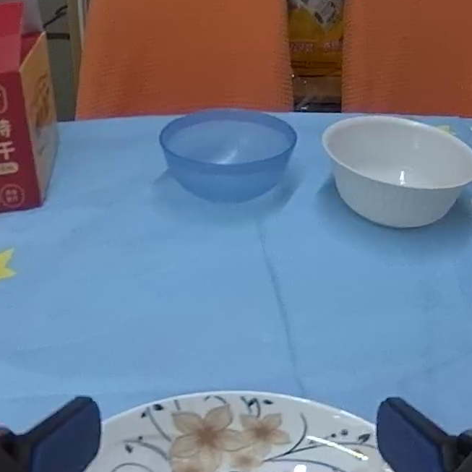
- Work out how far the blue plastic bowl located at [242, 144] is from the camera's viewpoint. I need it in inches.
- Roughly 16.6 in.
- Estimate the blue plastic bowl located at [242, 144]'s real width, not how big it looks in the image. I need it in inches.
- roughly 3.3 in
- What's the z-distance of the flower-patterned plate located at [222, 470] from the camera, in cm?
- I'd say 20.6 cm.
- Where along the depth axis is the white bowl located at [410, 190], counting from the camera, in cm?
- 32.0 cm.
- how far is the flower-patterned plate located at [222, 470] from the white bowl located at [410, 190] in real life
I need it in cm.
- About 20.5 cm.
